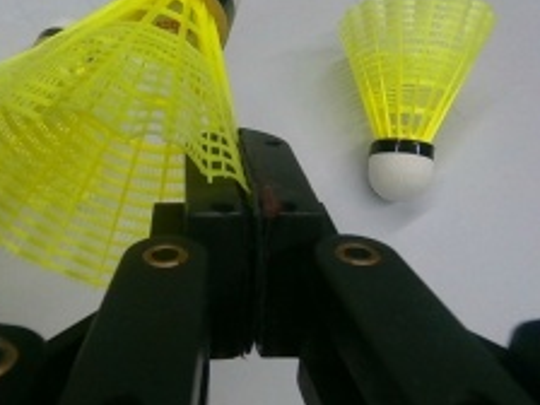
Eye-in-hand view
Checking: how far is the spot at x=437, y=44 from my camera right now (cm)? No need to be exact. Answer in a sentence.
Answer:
The spot at x=437, y=44 sits 22cm from the camera.
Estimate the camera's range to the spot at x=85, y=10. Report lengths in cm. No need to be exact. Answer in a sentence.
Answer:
The distance between the lens and the spot at x=85, y=10 is 25cm.
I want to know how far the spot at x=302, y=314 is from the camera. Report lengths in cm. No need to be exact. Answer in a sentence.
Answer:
Seen from the camera, the spot at x=302, y=314 lies at a depth of 9cm.
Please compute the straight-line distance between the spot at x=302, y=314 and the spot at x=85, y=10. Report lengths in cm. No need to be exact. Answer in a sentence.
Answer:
In the real scene, the spot at x=302, y=314 and the spot at x=85, y=10 are separated by 22cm, point to point.
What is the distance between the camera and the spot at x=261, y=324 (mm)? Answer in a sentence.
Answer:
From the viewpoint of this photo, the spot at x=261, y=324 is 89mm away.
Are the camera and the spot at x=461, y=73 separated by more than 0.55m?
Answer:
no
